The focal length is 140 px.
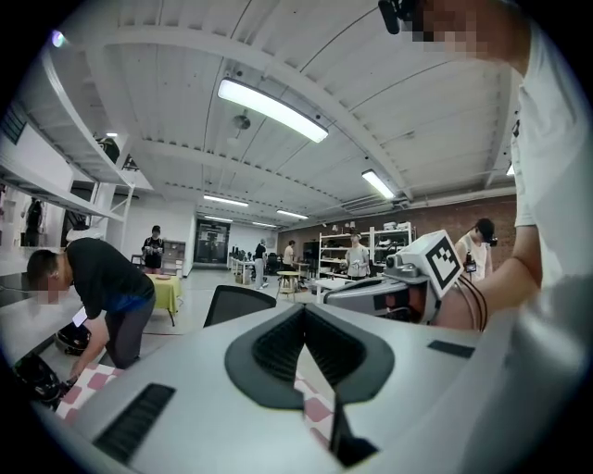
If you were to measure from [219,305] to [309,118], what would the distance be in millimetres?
1828

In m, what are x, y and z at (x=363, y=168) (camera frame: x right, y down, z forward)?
(1.273, -1.350, 2.441)

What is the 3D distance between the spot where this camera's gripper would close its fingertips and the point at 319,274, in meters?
4.917

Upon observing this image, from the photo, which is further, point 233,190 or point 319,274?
point 319,274

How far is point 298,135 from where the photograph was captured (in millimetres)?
1824

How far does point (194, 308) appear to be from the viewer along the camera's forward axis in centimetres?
216.5

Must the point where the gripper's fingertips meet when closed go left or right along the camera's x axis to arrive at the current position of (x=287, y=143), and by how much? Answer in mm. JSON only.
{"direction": "left", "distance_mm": 185}

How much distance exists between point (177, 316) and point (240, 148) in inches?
121.58

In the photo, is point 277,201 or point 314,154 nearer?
point 314,154

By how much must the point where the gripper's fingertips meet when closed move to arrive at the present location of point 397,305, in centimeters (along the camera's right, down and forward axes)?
(11.6, 3.2, 3.3)

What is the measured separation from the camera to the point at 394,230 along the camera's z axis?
10.017 feet

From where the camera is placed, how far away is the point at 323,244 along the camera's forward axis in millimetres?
4844

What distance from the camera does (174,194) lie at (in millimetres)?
3770

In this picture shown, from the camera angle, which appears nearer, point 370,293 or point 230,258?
point 370,293

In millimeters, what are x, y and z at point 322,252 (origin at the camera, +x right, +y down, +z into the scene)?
(860, 556, 4896)

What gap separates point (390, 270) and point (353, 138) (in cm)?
219.0

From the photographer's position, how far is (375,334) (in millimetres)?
55

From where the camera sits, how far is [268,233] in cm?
510.8

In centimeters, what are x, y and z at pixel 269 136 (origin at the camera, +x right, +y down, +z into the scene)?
(-44.9, -152.9, 184.1)

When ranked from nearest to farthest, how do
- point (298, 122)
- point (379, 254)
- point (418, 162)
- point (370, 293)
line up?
point (370, 293) < point (298, 122) < point (418, 162) < point (379, 254)

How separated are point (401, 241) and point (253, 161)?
3876 mm

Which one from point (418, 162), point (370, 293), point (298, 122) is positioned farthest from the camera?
point (418, 162)

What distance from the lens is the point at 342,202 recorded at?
4223 millimetres

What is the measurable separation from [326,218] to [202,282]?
4.701m

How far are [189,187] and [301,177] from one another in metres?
3.406

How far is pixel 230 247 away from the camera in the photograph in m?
4.768

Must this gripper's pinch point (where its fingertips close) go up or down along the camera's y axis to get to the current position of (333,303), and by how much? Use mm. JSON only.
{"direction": "down", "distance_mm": 32}
